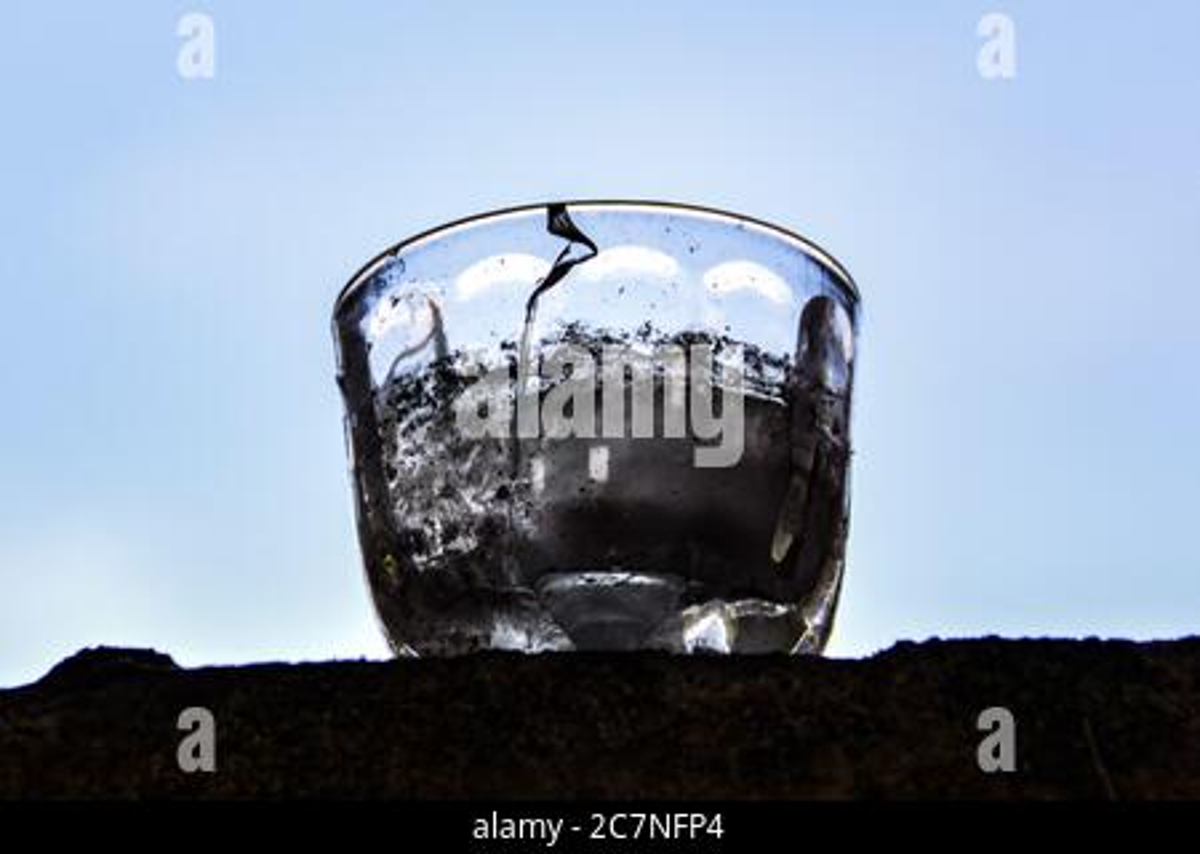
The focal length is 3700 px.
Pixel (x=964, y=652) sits 50 centimetres from the camera.
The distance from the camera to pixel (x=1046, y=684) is 49 centimetres.
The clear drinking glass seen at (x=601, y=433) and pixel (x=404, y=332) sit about 4 centimetres from each other.
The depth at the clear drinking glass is 56 centimetres.
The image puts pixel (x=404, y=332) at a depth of 58 centimetres.
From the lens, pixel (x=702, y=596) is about 55 centimetres away.
